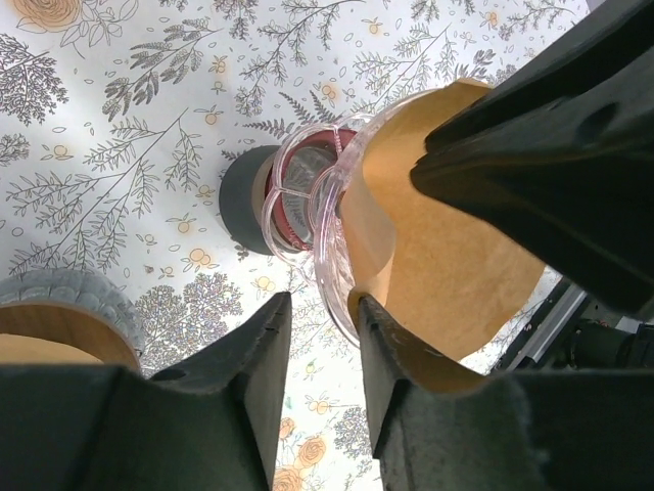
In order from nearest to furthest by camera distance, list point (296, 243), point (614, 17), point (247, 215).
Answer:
1. point (614, 17)
2. point (296, 243)
3. point (247, 215)

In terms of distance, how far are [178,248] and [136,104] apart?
0.362ft

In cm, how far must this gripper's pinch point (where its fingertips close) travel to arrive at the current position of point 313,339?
22.7

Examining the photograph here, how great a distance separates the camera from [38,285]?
9.63 inches

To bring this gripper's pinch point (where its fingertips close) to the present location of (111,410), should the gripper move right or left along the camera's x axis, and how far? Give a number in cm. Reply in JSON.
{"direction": "left", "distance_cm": 1.6}

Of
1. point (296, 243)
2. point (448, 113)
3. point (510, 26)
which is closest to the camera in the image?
point (448, 113)

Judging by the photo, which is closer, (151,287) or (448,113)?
(448,113)

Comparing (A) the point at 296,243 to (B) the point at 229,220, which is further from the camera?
(B) the point at 229,220

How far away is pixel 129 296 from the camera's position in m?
0.30

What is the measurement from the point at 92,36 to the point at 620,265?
0.34 metres

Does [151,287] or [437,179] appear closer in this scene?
[437,179]

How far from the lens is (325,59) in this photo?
351 mm

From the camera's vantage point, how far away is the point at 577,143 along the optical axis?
2.89 inches

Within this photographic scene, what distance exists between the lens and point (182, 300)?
31.6 cm

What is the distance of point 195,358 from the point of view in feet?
0.28

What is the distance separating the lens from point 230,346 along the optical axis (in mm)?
91

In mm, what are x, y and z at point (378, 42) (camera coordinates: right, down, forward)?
(47, -194, 372)

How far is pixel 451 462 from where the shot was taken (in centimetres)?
4.9

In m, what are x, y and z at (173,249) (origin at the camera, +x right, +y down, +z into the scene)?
(-0.121, 0.000, 0.310)

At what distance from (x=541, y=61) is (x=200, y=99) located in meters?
0.27

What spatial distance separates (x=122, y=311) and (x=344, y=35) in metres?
0.30

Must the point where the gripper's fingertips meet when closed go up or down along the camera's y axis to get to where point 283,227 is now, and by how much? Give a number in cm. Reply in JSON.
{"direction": "up", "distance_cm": 3.1}

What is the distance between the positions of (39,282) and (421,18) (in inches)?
15.59

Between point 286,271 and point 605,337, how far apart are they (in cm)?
40.8

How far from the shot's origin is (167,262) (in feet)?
1.01

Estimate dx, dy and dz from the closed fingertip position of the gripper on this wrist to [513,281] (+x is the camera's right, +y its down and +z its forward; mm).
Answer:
(80, -6, 18)

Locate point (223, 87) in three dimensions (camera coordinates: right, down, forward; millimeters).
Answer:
(-84, -129, 317)
